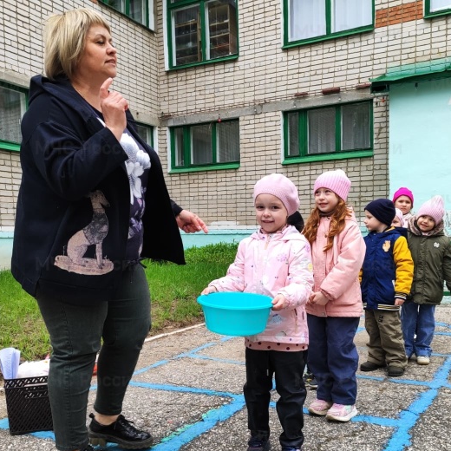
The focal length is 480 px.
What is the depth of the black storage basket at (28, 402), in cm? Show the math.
Opposite edges: (24, 377), (31, 433)
True span ≈ 33.3 cm
Span in the image = sqrt((31 - 24)^2 + (433 - 377)^2) = 56 px
Distance = focal length * true span / span in the image = 480 * 33.3 / 56 = 285.4 cm
